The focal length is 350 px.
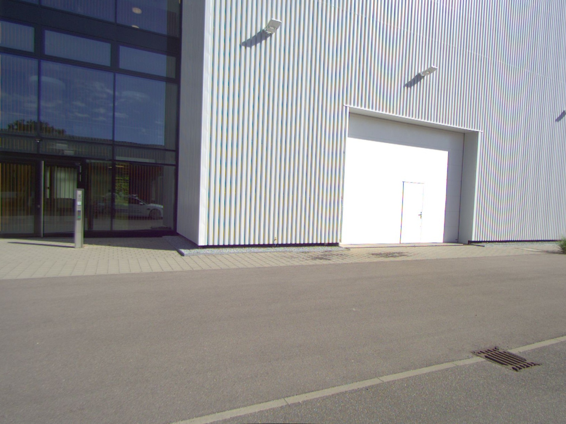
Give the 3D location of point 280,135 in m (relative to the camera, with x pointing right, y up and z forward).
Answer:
(-0.08, 2.16, 10.25)

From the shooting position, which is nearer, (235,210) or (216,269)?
(216,269)

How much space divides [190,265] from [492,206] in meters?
13.0

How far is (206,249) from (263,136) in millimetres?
3461

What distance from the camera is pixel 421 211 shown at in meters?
13.8

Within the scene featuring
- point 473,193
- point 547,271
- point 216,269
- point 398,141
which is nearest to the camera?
point 216,269

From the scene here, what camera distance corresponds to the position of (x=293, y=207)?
1051 centimetres

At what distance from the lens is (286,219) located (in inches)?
412

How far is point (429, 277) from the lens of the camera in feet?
24.6

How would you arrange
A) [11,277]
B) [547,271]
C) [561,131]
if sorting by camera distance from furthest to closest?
[561,131], [547,271], [11,277]

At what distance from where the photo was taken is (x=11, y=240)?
9.63 meters

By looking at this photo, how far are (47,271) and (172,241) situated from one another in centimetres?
443

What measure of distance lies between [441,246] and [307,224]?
5098 mm

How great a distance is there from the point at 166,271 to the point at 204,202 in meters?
2.97

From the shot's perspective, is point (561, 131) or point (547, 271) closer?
point (547, 271)

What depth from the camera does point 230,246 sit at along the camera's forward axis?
31.7 ft

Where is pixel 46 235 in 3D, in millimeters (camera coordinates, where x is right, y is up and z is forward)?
(-7496, -708, 11005)

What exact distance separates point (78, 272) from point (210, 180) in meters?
4.00

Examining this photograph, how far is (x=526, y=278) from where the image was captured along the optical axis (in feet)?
26.1

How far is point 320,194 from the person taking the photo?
10.9m

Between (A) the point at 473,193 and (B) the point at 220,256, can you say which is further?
(A) the point at 473,193

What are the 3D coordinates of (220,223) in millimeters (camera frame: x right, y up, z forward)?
(-1726, -306, 9534)

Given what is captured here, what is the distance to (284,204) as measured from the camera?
10380mm
